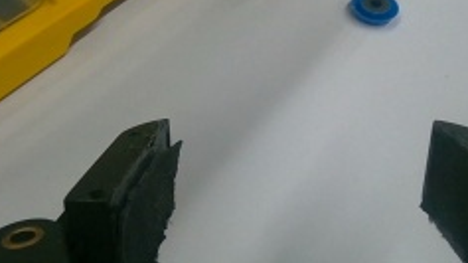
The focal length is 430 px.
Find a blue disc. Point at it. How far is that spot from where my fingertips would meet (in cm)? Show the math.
Where the fingertips would meet: pixel (299, 151), depth: about 11.4 cm
Blue disc: pixel (374, 8), depth: about 26.6 cm
Forward = object depth - fingertip depth = 26.6 - 11.4 = 15.2 cm
Right of the fingertips: about 6.0 cm
Down from the fingertips: about -7.8 cm
Total distance = sqrt(forward^2 + right^2 + down^2) = sqrt(15.2^2 + 6.0^2 + (-7.8)^2) = 18.1 cm
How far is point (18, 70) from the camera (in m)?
0.225
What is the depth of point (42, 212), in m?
0.191
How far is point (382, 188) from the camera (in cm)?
20.3
